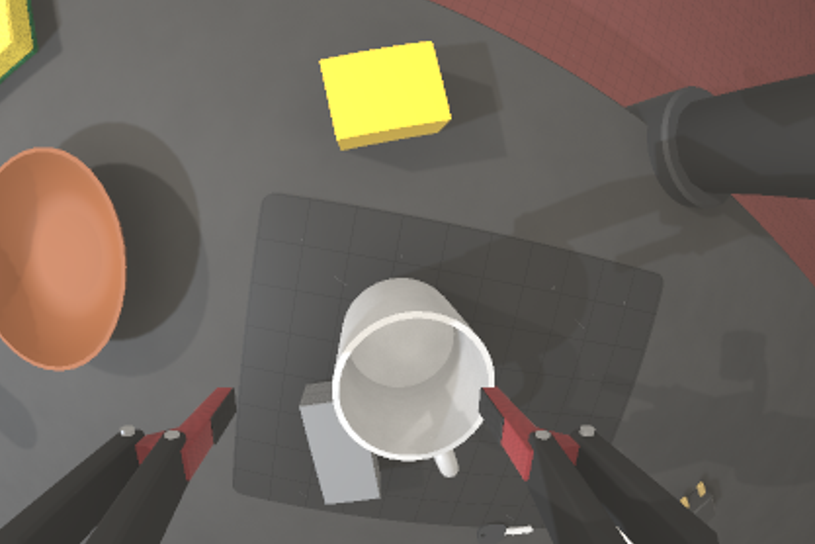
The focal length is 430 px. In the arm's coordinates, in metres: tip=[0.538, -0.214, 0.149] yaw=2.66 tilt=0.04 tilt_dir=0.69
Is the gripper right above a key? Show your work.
Key: pixel (497, 533)
Spot straight below the gripper: (360, 321)
Error right in the image ≈ 0.114 m
Error up in the image ≈ -0.184 m
Image right, in the arm's axes = (cos(yaw), sin(yaw)) = (cos(2.66), sin(2.66)) = (-0.886, 0.463)
Image up, in the arm's axes = (-sin(yaw), cos(yaw)) = (-0.463, -0.886)
Move = error right × image right + error up × image up = 0.114 × (-0.886, 0.463) + (-0.184) × (-0.463, -0.886) = (-0.016, 0.216) m
Goal = tip + move = (0.538, -0.214) + (-0.016, 0.216) = (0.522, 0.002) m
Distance to move = √((-0.016)² + 0.216²) = 0.217 m
Lined up (within 0.02 m)? 0.217 ≥ 0.02, so no
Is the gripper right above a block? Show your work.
Block: pixel (337, 451)
Spot straight below the gripper: (360, 321)
Error right in the image ≈ -0.013 m
Error up in the image ≈ -0.076 m
Image right, in the arm's axes = (cos(yaw), sin(yaw)) = (cos(2.66), sin(2.66)) = (-0.886, 0.463)
Image up, in the arm's axes = (-sin(yaw), cos(yaw)) = (-0.463, -0.886)
Move = error right × image right + error up × image up = -0.013 × (-0.886, 0.463) + (-0.076) × (-0.463, -0.886) = (0.047, 0.061) m
Goal = tip + move = (0.538, -0.214) + (0.047, 0.061) = (0.585, -0.153) m
Distance to move = √(0.047² + 0.061²) = 0.077 m
Lined up (within 0.02 m)? 0.077 ≥ 0.02, so no
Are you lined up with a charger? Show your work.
Charger: pixel (700, 503)
Spot straight below the gripper: (360, 321)
Error right in the image ≈ 0.332 m
Error up in the image ≈ -0.185 m
Image right, in the arm's axes = (cos(yaw), sin(yaw)) = (cos(2.66), sin(2.66)) = (-0.886, 0.463)
Image up, in the arm's axes = (-sin(yaw), cos(yaw)) = (-0.463, -0.886)
Move = error right × image right + error up × image up = 0.332 × (-0.886, 0.463) + (-0.185) × (-0.463, -0.886) = (-0.208, 0.318) m
Goal = tip + move = (0.538, -0.214) + (-0.208, 0.318) = (0.330, 0.104) m
Distance to move = √((-0.208)² + 0.318²) = 0.380 m
Lined up (within 0.02 m)? 0.380 ≥ 0.02, so no
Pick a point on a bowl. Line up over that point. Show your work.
Bowl: pixel (49, 259)
Spot straight below the gripper: (360, 321)
Error right in the image ≈ -0.232 m
Error up in the image ≈ 0.044 m
Image right, in the arm's axes = (cos(yaw), sin(yaw)) = (cos(2.66), sin(2.66)) = (-0.886, 0.463)
Image up, in the arm's axes = (-sin(yaw), cos(yaw)) = (-0.463, -0.886)
Move = error right × image right + error up × image up = -0.232 × (-0.886, 0.463) + 0.044 × (-0.463, -0.886) = (0.185, -0.146) m
Goal = tip + move = (0.538, -0.214) + (0.185, -0.146) = (0.723, -0.360) m
Distance to move = √(0.185² + (-0.146)²) = 0.236 m
Lined up before moving (within 0.02 m)? 0.236 ≥ 0.02, so no
